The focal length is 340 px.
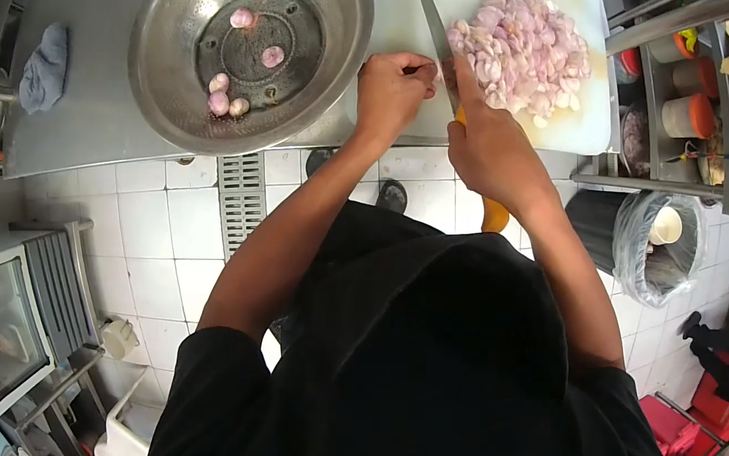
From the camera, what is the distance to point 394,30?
0.38m

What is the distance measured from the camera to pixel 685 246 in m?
0.87

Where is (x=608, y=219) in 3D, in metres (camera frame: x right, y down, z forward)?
(0.989, -0.018, 1.130)

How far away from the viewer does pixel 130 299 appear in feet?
4.28

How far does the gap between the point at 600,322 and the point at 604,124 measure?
30.6cm

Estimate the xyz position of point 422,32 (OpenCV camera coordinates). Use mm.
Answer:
(73, -249, 379)

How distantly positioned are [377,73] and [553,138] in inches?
10.18

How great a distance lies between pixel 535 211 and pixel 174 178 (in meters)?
1.37

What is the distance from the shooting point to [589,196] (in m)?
1.26

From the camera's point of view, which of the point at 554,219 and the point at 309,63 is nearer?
the point at 554,219

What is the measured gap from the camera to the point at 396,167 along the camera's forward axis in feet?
4.12

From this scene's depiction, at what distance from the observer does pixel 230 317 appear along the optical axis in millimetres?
292

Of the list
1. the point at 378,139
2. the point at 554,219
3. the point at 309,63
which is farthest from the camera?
the point at 309,63

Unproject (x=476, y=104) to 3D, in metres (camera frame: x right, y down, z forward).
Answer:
(0.101, -0.111, 0.281)

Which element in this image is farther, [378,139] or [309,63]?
[309,63]

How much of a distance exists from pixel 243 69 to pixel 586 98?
19.06 inches

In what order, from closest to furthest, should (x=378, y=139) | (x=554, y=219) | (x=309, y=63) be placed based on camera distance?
(x=554, y=219), (x=378, y=139), (x=309, y=63)

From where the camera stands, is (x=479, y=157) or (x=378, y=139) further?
(x=378, y=139)

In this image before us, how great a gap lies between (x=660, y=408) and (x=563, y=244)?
2.47m

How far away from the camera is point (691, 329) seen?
140.2 centimetres

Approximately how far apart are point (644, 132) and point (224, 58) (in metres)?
1.33

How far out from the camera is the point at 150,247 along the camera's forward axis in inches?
50.16

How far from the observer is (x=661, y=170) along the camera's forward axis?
2.481 feet
